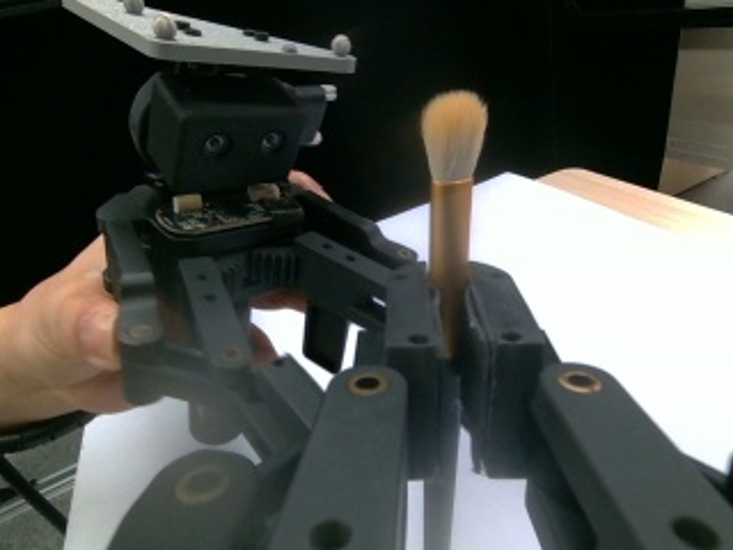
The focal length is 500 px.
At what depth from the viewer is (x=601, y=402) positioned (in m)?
0.06

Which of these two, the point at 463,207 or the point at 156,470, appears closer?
the point at 463,207

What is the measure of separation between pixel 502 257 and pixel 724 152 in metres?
1.40

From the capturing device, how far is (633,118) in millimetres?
1227

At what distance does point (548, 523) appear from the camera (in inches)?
2.68

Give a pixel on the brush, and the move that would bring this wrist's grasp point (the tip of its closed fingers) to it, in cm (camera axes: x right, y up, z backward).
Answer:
(450,207), offset (-0.2, 1.8, 2.2)

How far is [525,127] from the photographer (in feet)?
4.69

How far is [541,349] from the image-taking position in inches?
2.85

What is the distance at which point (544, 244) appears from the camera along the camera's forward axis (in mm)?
461

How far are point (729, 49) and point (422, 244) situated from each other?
1.37m

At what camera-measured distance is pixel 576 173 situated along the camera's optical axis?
2.091 feet

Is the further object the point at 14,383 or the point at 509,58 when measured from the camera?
the point at 509,58

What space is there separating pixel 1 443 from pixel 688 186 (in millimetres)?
2148

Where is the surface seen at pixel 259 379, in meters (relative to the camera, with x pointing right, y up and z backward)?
(-0.024, -0.024, -0.118)

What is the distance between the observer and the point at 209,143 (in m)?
0.16

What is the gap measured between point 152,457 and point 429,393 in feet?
1.06

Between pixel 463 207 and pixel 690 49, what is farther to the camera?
pixel 690 49

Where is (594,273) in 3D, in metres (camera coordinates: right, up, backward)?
(0.190, 0.001, -0.400)
